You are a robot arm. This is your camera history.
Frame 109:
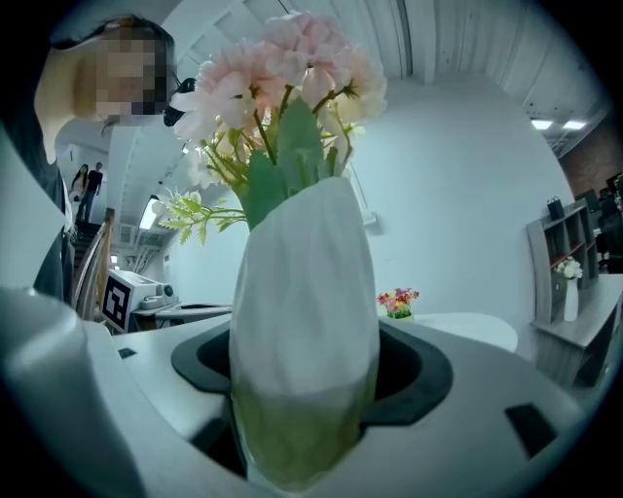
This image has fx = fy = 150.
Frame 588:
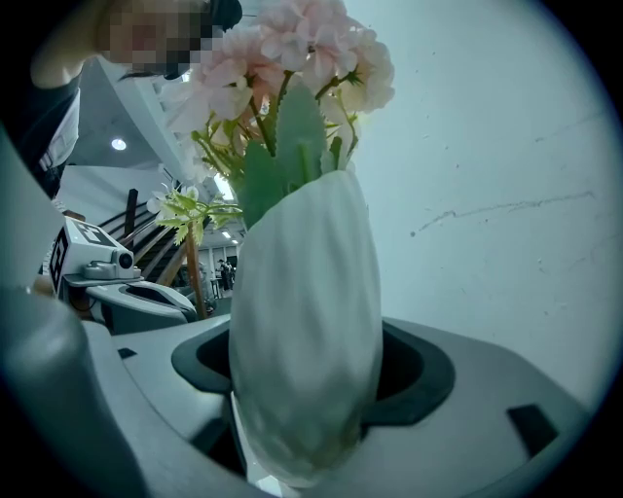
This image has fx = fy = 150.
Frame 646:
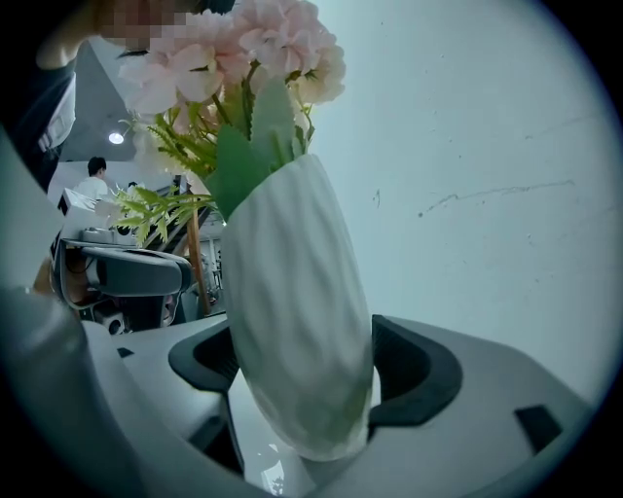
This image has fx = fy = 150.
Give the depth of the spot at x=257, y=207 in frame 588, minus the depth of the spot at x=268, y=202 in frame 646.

0.033 m.

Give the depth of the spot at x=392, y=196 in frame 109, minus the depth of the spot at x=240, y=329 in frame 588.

0.763 m.

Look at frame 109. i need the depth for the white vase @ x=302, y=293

0.068 m.

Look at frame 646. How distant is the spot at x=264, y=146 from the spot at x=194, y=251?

3.166 m.

